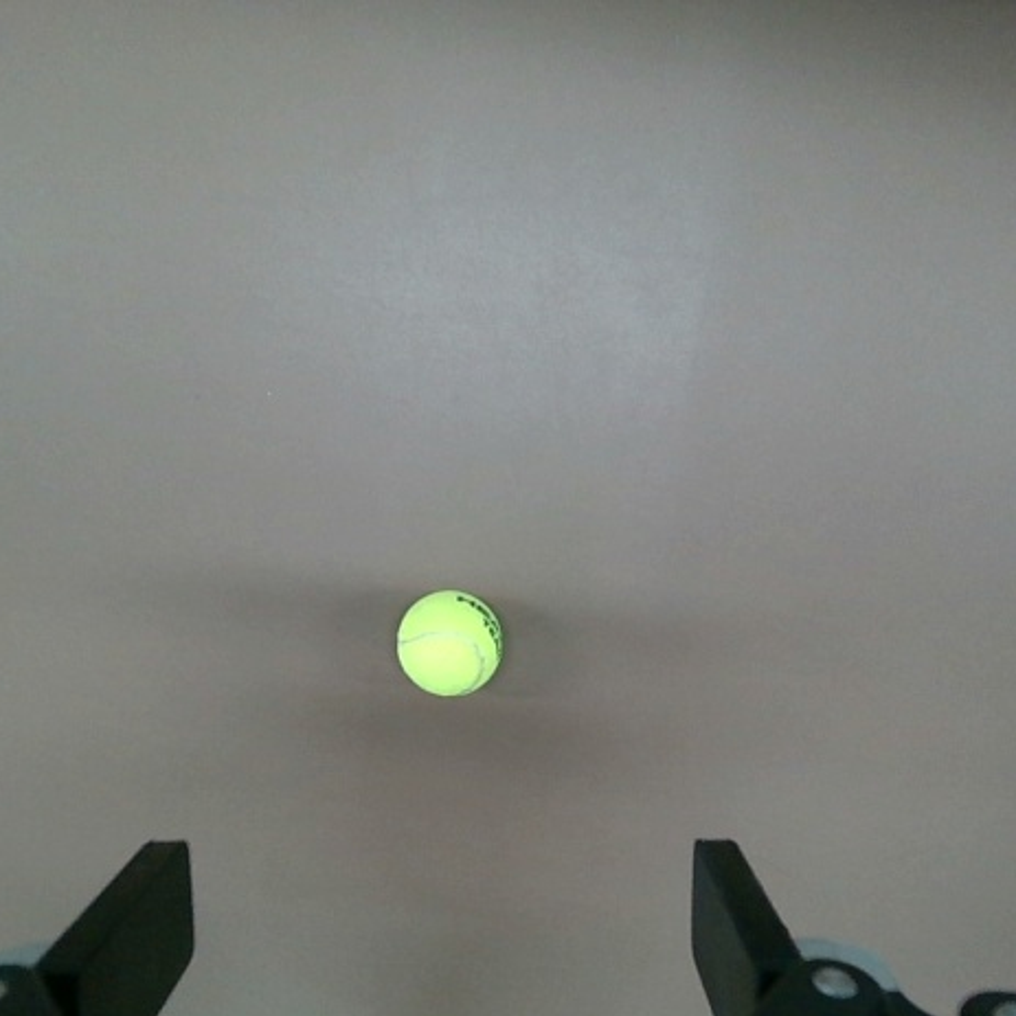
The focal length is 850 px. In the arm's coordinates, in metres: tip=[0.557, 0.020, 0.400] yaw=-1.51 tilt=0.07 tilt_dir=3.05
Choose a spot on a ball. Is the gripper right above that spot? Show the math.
Ball: pixel (450, 630)
Where the gripper would land: (489, 535)
Error right in the image ≈ -0.022 m
Error up in the image ≈ -0.045 m
Image right, in the arm's axes = (cos(yaw), sin(yaw)) = (cos(-1.51), sin(-1.51)) = (0.061, -0.998)
Image up, in the arm's axes = (-sin(yaw), cos(yaw)) = (0.998, 0.061)
Move = error right × image right + error up × image up = -0.022 × (0.061, -0.998) + (-0.045) × (0.998, 0.061) = (-0.046, 0.019) m
Target = tip + move = (0.557, 0.020) + (-0.046, 0.019) = (0.511, 0.039) m
Length of the move = √((-0.046)² + 0.019²) = 0.050 m
Lined up (within 0.02 m)? 0.050 ≥ 0.02, so no
